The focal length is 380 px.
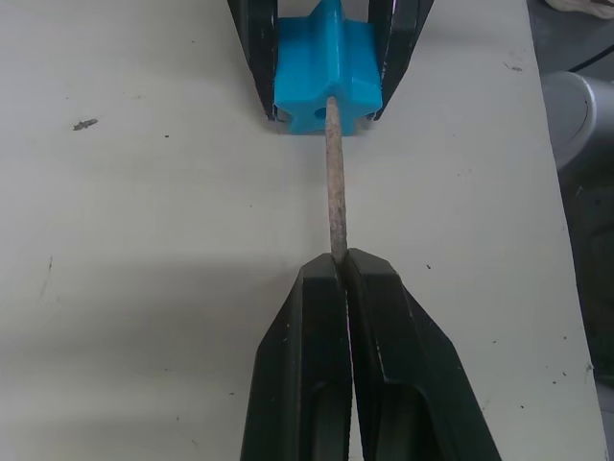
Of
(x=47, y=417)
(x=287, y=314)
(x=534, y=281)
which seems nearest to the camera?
(x=287, y=314)

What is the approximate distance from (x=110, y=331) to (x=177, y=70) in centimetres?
8.8

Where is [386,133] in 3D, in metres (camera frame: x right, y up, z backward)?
(0.028, 0.033, -0.132)

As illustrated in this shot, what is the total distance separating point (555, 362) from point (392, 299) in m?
0.08

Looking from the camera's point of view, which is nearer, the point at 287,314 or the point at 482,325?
the point at 287,314

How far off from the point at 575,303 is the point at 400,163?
0.07 metres

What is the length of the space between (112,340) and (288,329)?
64mm

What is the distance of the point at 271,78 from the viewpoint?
11.0 cm

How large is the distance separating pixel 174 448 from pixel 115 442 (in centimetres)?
1.5

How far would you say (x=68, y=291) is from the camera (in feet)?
0.35

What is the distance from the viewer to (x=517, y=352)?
116 mm

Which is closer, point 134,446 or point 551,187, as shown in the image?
point 134,446

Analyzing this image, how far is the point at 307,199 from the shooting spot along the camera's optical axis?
0.12 metres

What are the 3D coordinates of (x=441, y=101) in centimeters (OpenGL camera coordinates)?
(5.0, 4.7, -13.9)

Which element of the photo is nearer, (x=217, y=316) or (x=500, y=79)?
(x=217, y=316)

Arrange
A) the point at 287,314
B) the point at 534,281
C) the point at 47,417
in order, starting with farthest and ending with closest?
1. the point at 534,281
2. the point at 47,417
3. the point at 287,314

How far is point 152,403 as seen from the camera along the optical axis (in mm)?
102

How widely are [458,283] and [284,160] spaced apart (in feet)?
0.23

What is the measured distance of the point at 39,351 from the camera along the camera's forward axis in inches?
4.07

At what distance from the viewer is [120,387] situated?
0.10m

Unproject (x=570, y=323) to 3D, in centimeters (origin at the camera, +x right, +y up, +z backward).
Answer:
(8.6, -3.0, -12.1)

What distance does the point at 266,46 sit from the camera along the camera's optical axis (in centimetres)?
10.4

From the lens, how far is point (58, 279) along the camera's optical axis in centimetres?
10.9
